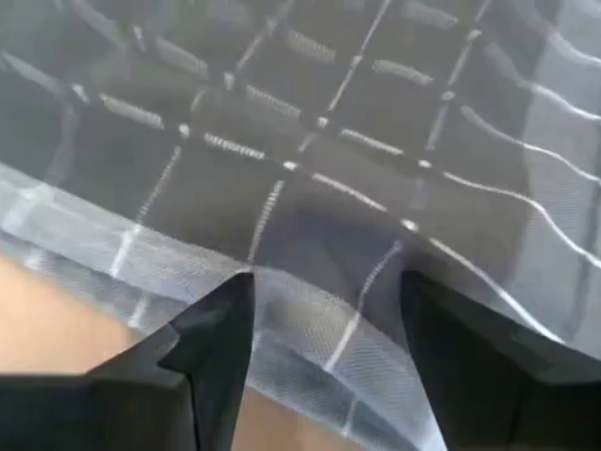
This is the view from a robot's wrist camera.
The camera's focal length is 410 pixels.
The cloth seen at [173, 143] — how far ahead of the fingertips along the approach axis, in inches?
1.2 inches.
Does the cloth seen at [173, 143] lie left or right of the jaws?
Left.
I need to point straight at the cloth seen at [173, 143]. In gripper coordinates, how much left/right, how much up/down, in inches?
1.9 inches left, 1.4 inches up.
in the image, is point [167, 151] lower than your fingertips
No.
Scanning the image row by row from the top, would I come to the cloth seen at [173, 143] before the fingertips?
Yes.
